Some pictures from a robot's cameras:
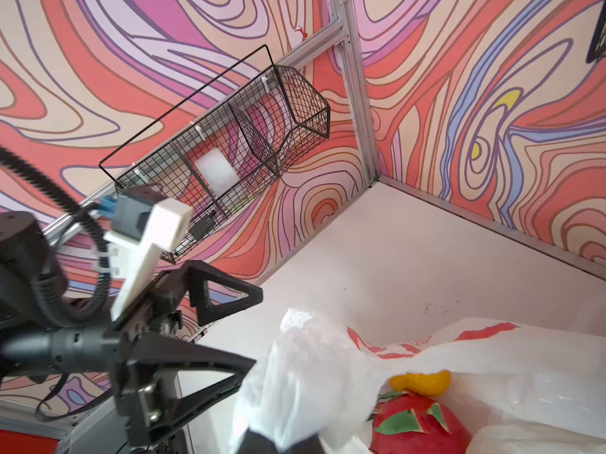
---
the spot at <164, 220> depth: 0.172m
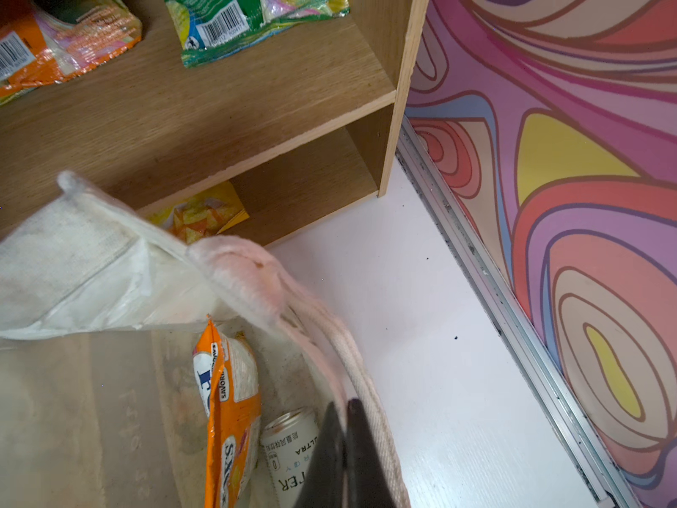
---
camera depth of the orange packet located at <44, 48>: 0.216m
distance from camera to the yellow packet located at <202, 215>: 0.332m
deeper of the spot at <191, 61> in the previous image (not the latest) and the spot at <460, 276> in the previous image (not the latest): the spot at <460, 276> in the previous image (not the latest)
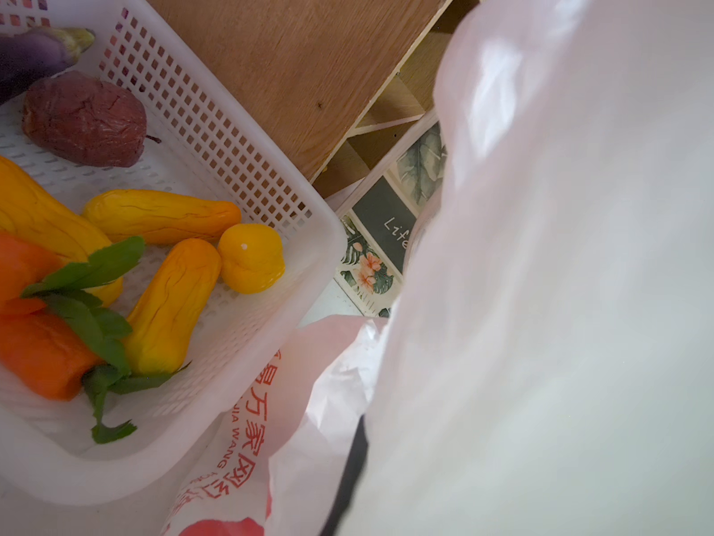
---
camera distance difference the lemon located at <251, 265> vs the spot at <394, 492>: 0.223m
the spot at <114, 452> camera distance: 0.153m
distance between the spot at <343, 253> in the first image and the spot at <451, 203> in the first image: 0.282m
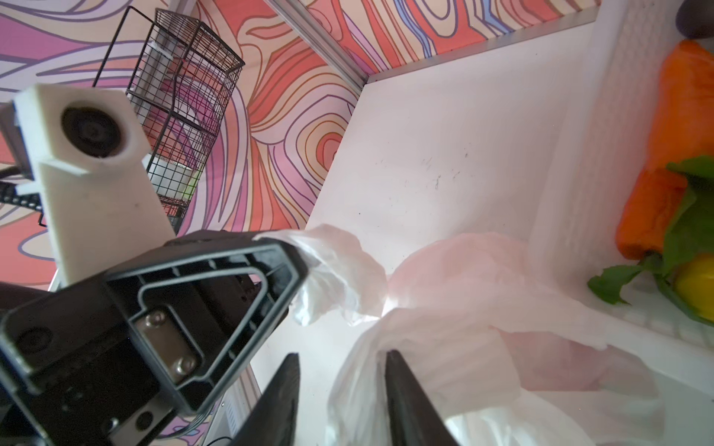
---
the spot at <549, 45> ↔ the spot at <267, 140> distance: 0.519m
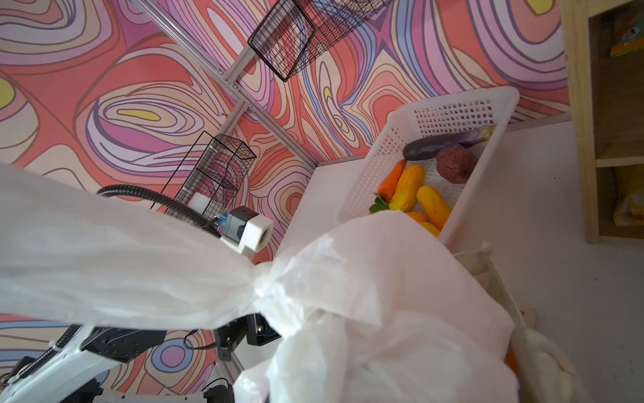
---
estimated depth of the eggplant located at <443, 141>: 0.510m
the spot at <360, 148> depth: 0.812m
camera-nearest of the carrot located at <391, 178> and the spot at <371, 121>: the carrot located at <391, 178>
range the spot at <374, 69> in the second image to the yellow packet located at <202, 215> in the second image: 0.235m
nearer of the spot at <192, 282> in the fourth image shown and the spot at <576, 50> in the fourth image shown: the spot at <192, 282> in the fourth image shown
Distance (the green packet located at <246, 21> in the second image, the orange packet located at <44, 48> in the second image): 0.151m
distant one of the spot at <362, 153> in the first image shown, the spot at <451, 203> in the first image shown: the spot at <362, 153> in the first image shown
